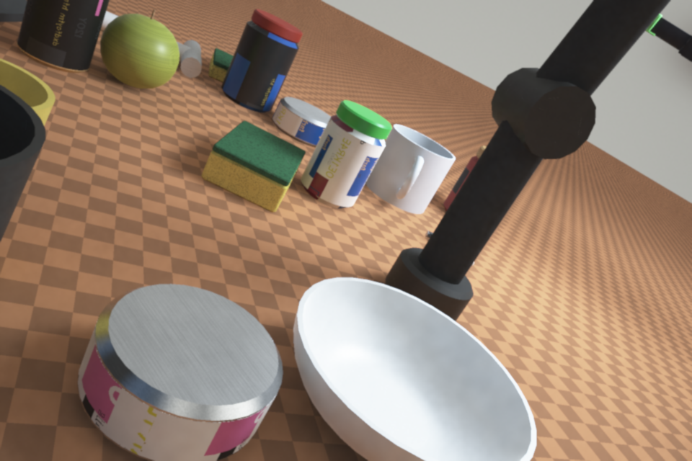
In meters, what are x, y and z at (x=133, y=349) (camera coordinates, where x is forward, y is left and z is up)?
(0.221, 0.085, -0.048)

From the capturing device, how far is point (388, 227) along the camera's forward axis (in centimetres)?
59.1

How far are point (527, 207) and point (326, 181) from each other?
62.7cm

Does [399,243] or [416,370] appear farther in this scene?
[399,243]

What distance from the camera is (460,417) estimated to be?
0.331 m

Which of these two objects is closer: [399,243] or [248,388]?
[248,388]

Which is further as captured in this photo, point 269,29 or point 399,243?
point 269,29

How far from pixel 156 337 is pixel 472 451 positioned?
18.5cm

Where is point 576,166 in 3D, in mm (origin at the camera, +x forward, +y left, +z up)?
(2369, -996, 276)

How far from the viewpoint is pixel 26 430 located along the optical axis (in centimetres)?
20.9

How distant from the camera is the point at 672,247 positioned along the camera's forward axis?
1.560 metres

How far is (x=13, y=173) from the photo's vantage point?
0.151 metres

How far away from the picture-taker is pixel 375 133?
1.747 feet

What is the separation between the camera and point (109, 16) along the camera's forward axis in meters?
0.716

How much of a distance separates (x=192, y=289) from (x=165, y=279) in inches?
2.57

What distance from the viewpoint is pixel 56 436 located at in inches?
8.37

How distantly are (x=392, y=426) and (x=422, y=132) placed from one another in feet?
3.258
